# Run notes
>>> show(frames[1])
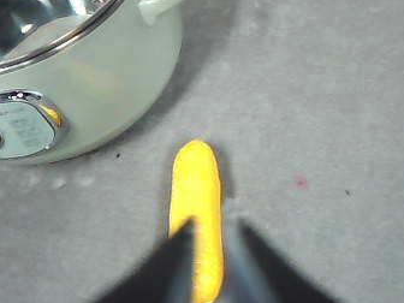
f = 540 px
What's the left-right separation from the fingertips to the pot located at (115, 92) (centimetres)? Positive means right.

-7.8

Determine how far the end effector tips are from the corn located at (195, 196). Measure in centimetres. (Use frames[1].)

26.5

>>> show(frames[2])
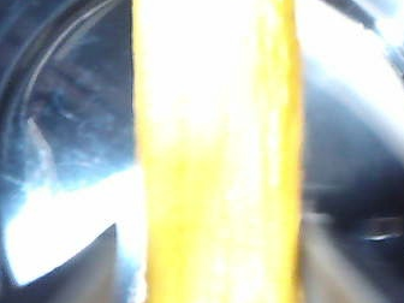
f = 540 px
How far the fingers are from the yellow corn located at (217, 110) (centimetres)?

4.0

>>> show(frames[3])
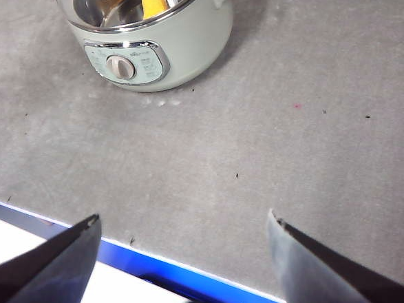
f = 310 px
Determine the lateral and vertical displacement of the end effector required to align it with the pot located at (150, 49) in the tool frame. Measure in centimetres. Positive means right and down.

(-4.9, -6.2)

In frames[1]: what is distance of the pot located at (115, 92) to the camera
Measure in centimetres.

41.2

